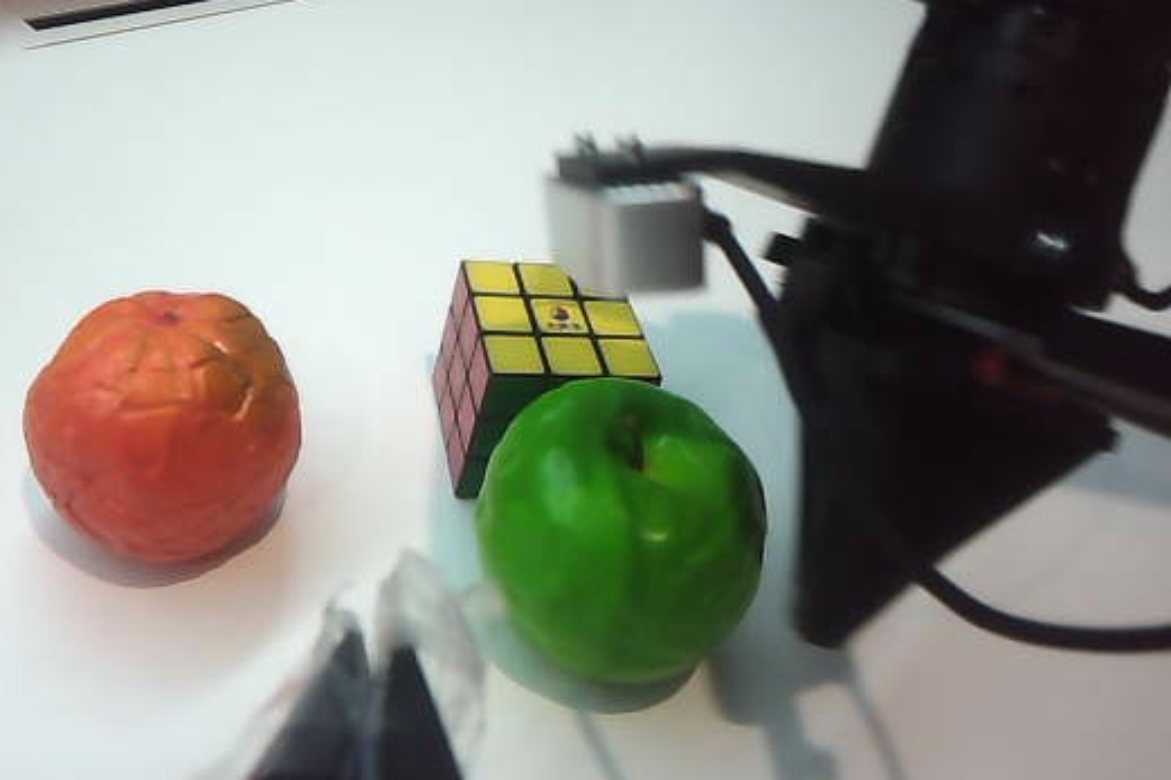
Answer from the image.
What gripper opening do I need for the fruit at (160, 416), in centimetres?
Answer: About 7.3 cm across.
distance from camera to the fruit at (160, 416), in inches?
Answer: 10.2 in or so.
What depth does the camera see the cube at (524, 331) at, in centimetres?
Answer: The depth is 32.4 cm.
